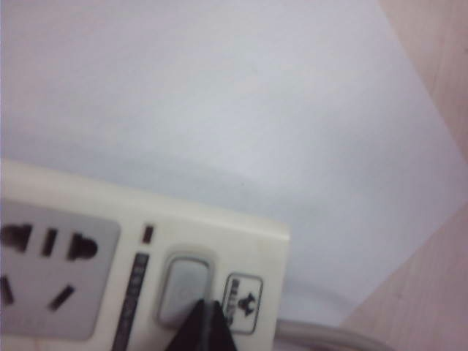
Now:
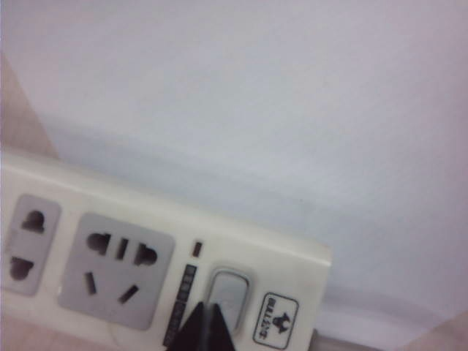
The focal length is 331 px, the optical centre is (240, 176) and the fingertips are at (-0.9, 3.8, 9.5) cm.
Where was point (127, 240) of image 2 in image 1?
[56, 231]
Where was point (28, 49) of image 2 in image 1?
out of view
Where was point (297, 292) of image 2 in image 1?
[261, 270]
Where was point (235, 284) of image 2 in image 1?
[195, 270]
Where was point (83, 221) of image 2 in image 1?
out of view
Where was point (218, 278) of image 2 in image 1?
[175, 265]
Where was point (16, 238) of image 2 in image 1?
out of view
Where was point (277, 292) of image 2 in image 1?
[240, 272]
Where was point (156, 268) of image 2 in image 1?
[97, 262]
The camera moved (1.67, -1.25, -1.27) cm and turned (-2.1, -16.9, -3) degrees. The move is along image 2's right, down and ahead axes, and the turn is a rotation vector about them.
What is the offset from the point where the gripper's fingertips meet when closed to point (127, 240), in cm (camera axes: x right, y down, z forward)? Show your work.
In image 1: (56, 231)
Lens distortion: small
With the camera's turn undone = (56, 231) rotated by (2.1, 16.9, 3) degrees = (167, 207)
Disparity in x = 167 − 127 = 40 px
Pixels from centre = 167 − 240 = -73 px
Depth = (focal length × move right − pixels from centre × move ahead) ÷ disparity = (331 × 1.67 − (-73) × (-1.27)) ÷ 40 = (552.77 − 92.71) ÷ 40 = 460.06 ÷ 40 = 11.5 cm
Right of the camera = (x − centre x) × depth ÷ focal length = (127 − 240) × 11.5 ÷ 331 = -3.9 cm
Down from the camera = (y − centre y) × depth ÷ focal length = (240 − 176) × 11.5 ÷ 331 = 2.2 cm
Offset = (right, down, depth) − fingertips = (-3.9, 2.2, 11.5) − (-0.9, 3.8, 9.5) = (-3.0, -1.6, 2.0) cm
Would the fingertips close on that exact spot? no
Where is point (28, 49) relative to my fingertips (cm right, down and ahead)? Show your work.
In image 1: out of view, so can't triangulate
Estimated depth ≈ 14.9 cm
Right of the camera = (x − centre x) × depth ÷ focal length = (28 − 240) × 14.9 ÷ 331 = -9.5 cm
Down from the camera = (y − centre y) × depth ÷ focal length = (49 − 176) × 14.9 ÷ 331 = -5.7 cm
Offset = (right, down, depth) − fingertips = (-9.5, -5.7, 14.9) − (-0.9, 3.8, 9.5) = (-8.6, -9.5, 5.4) cm
Would the fingertips close on that exact spot? no
